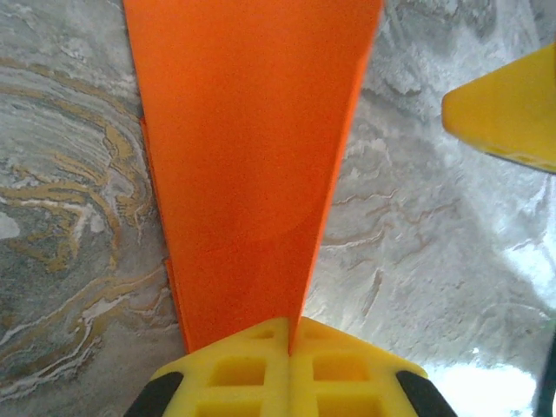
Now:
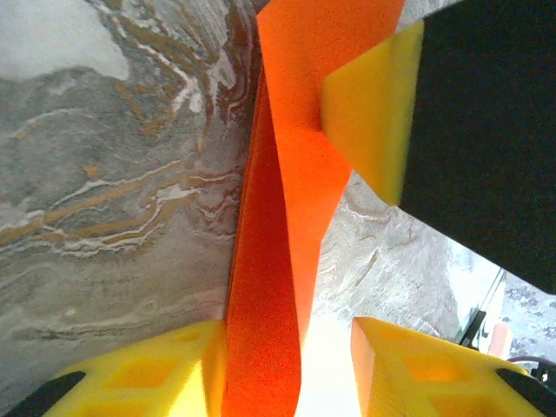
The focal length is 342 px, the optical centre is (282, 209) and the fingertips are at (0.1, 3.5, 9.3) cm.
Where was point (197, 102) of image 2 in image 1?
[98, 223]
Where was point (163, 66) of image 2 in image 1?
[52, 208]
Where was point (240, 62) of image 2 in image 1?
[133, 170]
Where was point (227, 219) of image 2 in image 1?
[169, 309]
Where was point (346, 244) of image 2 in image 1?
[332, 280]
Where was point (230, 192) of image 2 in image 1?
[164, 284]
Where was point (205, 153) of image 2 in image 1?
[123, 261]
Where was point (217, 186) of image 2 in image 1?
[147, 284]
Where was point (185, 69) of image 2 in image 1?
[76, 201]
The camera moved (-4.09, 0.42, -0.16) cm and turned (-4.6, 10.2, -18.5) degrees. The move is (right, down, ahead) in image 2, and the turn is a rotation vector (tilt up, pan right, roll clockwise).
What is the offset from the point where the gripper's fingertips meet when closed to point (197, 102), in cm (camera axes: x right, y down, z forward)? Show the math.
In image 1: (98, 223)
Lens distortion: small
Without the rotation = (98, 223) rotated by (4.6, -10.2, 18.5) degrees = (20, 118)
Disparity in x = 20 - 197 = -177 px
Pixels from centre = 20 - 282 = -262 px
Depth = (focal length × move right - pixels from centre × move ahead) / disparity = (342 × (-4.09) - (-262) × (-0.16)) / (-177) = (-1398.78 - 41.92) / (-177) = -1440.7 / (-177) = 8.1 cm
Right of the camera = (x - centre x) × depth / focal length = (197 - 282) × 8.1 / 342 = -2.0 cm
Down from the camera = (y - centre y) × depth / focal length = (102 - 209) × 8.1 / 342 = -2.5 cm
From the fingertips = (right, down, depth) - fingertips = (-2.0, -2.5, 8.1) - (0.1, 3.5, 9.3) = (-2.1, -6.0, -1.2) cm
Between the fingers? no
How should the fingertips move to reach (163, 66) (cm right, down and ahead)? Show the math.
In image 1: (52, 208)
Lens distortion: small
Without the rotation = (52, 208) rotated by (4.6, -10.2, 18.5) degrees = (-33, 82)
Disparity in x = -33 - 163 = -196 px
Pixels from centre = -33 - 282 = -315 px
Depth = (focal length × move right - pixels from centre × move ahead) / disparity = (342 × (-4.09) - (-315) × (-0.16)) / (-196) = (-1398.78 - 50.4) / (-196) = -1449.18 / (-196) = 7.4 cm
Right of the camera = (x - centre x) × depth / focal length = (163 - 282) × 7.4 / 342 = -2.6 cm
Down from the camera = (y - centre y) × depth / focal length = (66 - 209) × 7.4 / 342 = -3.1 cm
From the fingertips = (right, down, depth) - fingertips = (-2.6, -3.1, 7.4) - (0.1, 3.5, 9.3) = (-2.7, -6.6, -1.9) cm
Between the fingers? no
